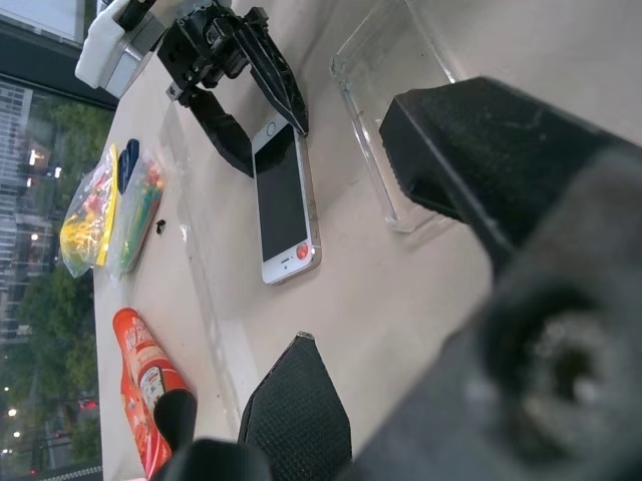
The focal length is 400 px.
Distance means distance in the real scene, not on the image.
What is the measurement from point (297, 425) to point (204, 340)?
0.259 metres

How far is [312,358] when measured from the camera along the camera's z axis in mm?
95

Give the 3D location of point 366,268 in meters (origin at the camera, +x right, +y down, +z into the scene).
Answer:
(0.022, 0.013, 0.193)

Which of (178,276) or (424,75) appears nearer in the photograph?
(424,75)

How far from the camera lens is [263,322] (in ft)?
0.827

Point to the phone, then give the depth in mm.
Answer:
[284, 200], 241 mm

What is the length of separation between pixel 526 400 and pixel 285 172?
0.222m

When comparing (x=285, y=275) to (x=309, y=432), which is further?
(x=285, y=275)

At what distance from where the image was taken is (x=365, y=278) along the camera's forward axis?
19.2 cm

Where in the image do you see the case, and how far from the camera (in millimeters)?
(386, 75), 205 millimeters

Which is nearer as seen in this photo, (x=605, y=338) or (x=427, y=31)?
(x=605, y=338)

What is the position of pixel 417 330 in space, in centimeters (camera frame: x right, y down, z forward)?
(4.0, 3.7, 16.5)

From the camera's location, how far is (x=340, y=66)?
23.0cm

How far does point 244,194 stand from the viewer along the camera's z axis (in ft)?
0.958

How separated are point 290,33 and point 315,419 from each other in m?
0.261

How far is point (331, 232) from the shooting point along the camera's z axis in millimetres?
216

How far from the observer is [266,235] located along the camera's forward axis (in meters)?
0.250

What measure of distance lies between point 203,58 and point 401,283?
0.590ft

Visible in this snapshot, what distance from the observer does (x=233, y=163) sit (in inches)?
11.18
